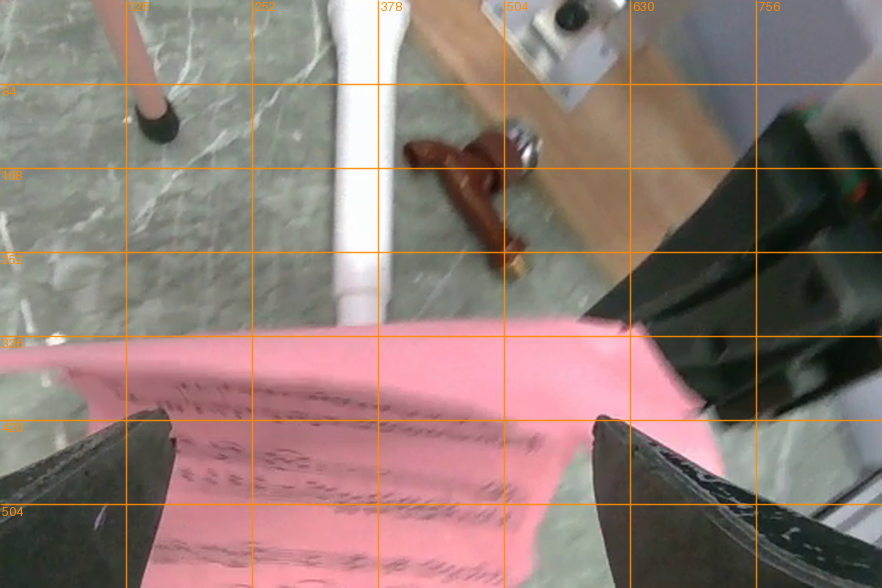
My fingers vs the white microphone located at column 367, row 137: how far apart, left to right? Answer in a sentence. The left/right displacement of the white microphone located at column 367, row 137 relative to the tool tip is 2.0 cm to the left.
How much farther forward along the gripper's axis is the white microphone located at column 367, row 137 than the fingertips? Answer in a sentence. The approach-axis offset between the TCP and the white microphone located at column 367, row 137 is 26.6 cm.
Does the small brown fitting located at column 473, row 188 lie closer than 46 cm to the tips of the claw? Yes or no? Yes
